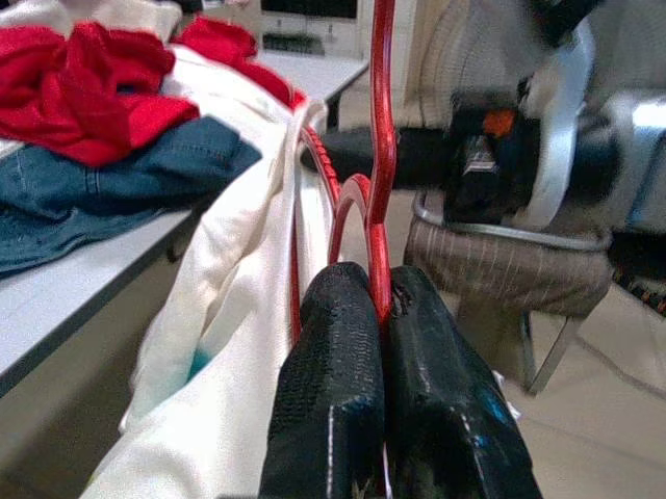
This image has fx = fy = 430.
### Which one is less deep in the scene, point (223, 107) or point (489, 378)? Format: JSON
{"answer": "point (489, 378)"}

### Guess how far point (71, 292) is from the lens. (Unit: cm) Format: JSON
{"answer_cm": 33.2}

### Point (353, 391) is how far from the camera (cm)? Format: JSON
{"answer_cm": 5.7}

### Depth reading at point (88, 227) (cm)? Format: JSON
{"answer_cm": 38.5}

### i need the depth for point (235, 141)
(Unit: cm) Format: JSON
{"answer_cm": 44.0}

